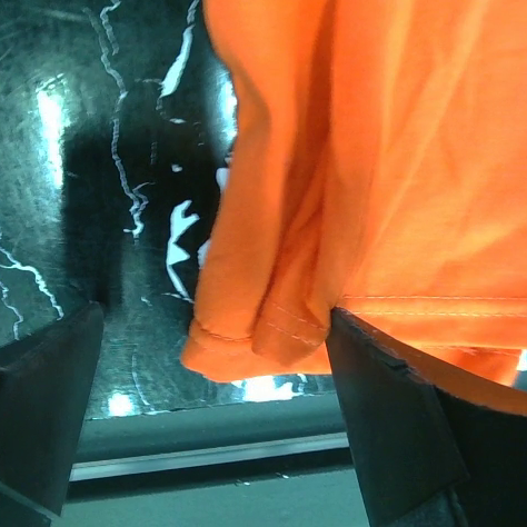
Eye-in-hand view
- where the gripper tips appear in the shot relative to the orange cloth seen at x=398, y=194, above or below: below
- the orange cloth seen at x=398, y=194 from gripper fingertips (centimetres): 7.3
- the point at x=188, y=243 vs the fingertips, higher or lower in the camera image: higher
